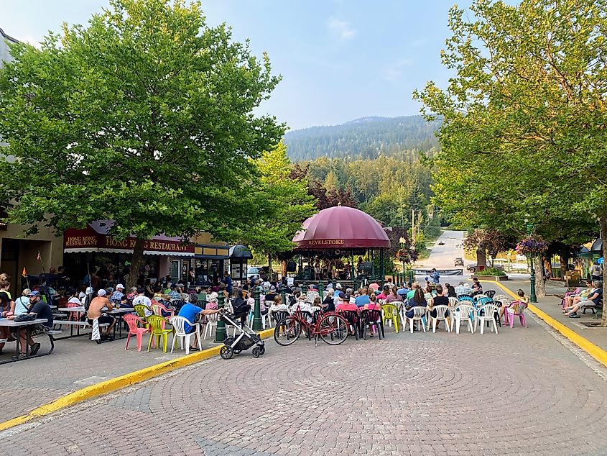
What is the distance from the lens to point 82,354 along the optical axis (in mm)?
10352

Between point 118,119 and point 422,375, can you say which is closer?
point 422,375

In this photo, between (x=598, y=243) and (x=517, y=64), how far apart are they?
13.0 m

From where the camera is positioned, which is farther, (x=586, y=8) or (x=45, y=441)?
(x=586, y=8)

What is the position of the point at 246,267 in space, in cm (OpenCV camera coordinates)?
(-481, 328, 4019)

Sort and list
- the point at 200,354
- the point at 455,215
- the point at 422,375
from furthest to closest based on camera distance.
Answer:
the point at 455,215
the point at 200,354
the point at 422,375

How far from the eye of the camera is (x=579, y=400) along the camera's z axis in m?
6.86

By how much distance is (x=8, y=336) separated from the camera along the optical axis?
413 inches

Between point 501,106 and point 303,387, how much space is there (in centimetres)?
1004

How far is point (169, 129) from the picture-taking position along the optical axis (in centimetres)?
1541

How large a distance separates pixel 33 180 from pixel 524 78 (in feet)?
49.2

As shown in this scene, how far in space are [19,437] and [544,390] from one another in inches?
283

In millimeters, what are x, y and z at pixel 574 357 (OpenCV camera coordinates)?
(5771, 2763, 10234)

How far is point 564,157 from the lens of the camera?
11.2 metres

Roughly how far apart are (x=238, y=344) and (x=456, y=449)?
6028 mm

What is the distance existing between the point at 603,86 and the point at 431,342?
8.84 m

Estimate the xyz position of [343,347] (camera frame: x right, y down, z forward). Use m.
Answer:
(0.96, 2.84, 11.42)

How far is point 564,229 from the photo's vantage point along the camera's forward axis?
22.5 metres

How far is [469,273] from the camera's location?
60.2 m

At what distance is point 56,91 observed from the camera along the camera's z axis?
51.0 ft

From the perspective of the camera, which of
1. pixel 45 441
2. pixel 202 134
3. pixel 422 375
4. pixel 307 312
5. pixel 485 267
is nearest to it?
pixel 45 441

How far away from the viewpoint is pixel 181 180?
16969 millimetres

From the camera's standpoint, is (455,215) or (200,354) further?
(455,215)
